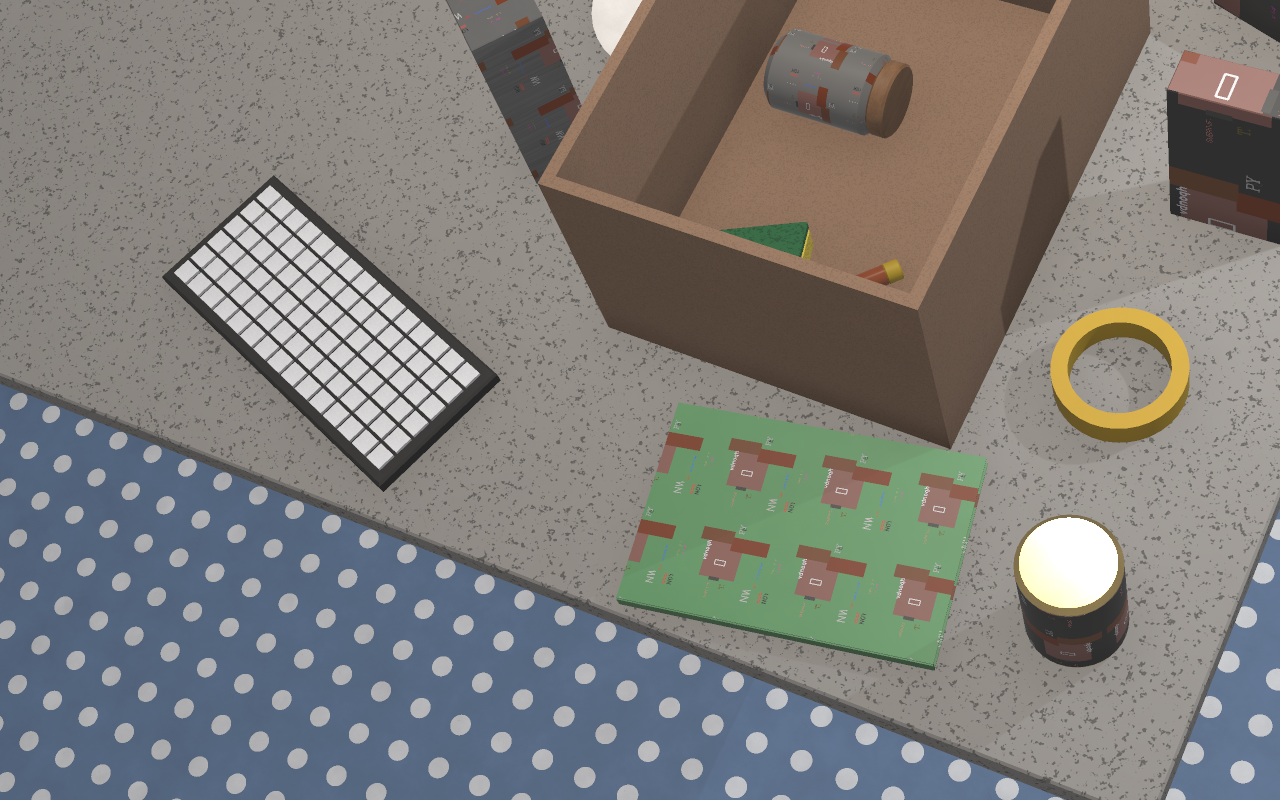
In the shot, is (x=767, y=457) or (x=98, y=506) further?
(x=98, y=506)

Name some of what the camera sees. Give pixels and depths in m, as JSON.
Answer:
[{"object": "book", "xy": [805, 534], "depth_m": 1.684}]

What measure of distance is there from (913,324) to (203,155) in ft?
2.453

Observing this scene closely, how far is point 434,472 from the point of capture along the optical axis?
1.792m

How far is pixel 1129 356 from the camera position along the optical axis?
1.703 metres

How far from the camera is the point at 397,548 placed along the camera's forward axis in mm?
2684

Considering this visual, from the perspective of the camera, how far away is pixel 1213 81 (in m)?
1.594

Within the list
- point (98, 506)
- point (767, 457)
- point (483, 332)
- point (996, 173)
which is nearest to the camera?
point (996, 173)

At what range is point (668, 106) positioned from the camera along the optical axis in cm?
175.6

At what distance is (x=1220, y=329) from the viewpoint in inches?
66.76

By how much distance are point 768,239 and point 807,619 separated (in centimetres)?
31.2

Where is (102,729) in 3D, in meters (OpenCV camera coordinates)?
(-0.635, 0.389, 2.664)

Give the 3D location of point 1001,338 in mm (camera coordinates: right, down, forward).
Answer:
(277, -47, 1727)

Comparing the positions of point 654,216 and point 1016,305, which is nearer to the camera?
point 654,216

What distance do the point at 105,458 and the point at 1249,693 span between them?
4.633 feet

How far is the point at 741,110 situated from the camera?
6.161 feet

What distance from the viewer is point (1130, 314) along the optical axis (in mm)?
1691

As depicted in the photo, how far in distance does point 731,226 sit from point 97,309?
55.5 cm
